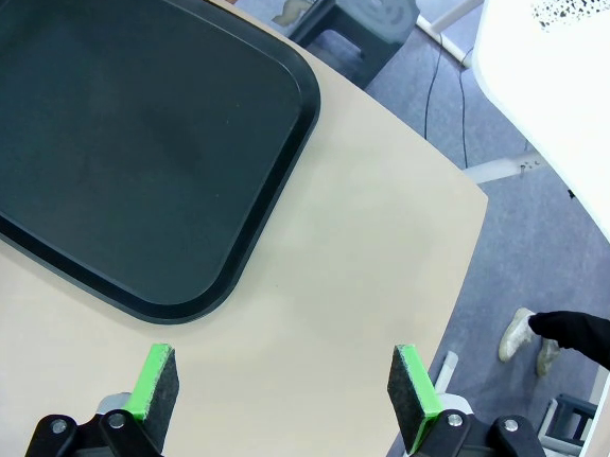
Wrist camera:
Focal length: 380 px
Q1. What's the distance between the spot at (519, 17) and the spot at (391, 192)? I need it in cm. A rough figure will do. Return JSON.
A1. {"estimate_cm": 45}

Q2. What's the distance between the spot at (36, 259) and the spot at (153, 319)? I need it in cm. A rough figure will do. Return JSON.
A2. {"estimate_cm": 10}

Q3. What's the distance between the spot at (120, 210) and the spot at (90, 308)? I need it in cm. A rough figure will do. Return JSON.
A3. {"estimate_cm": 8}

Q4. Give me the depth of the spot at (90, 308). I need it in cm. A rough figure will do. Return JSON.
A4. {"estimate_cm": 26}

Q5. Would you say the spot at (402, 193) is behind the spot at (120, 210), depth-wise, from the camera's view? Return JSON.
A5. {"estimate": true}

Q6. How much distance separates the camera from the spot at (519, 17)? I need it in cm. A rough figure will do. Return JSON.
A6. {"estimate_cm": 51}

Q7. Do you think the spot at (153, 319) or the spot at (391, 192) is closer to the camera? Return JSON.
A7. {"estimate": "spot at (153, 319)"}

Q8. How far is the spot at (36, 259) from where the picture was taken? I need it in cm. A rough figure will do. Return JSON.
A8. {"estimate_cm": 23}

